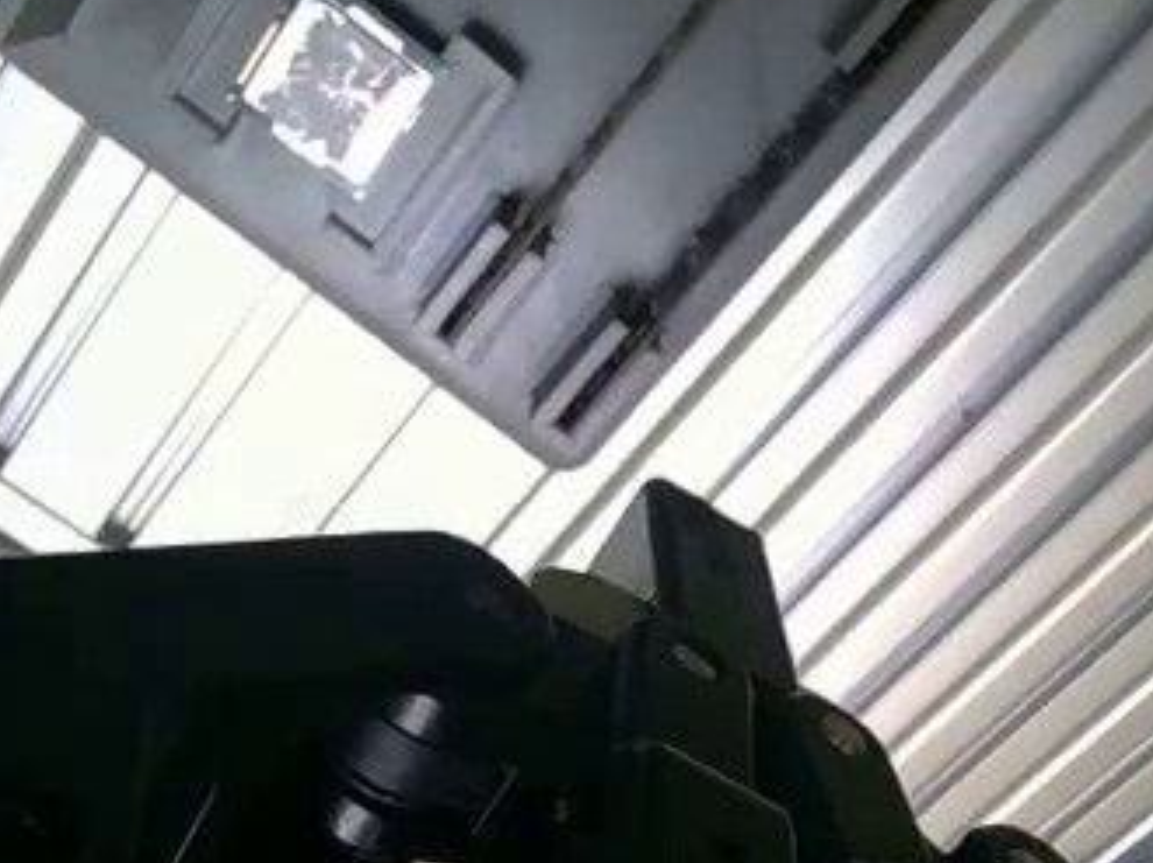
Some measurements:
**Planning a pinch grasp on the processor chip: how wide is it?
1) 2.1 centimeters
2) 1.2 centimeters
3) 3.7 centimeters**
3) 3.7 centimeters

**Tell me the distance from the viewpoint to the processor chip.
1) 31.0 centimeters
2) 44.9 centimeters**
1) 31.0 centimeters

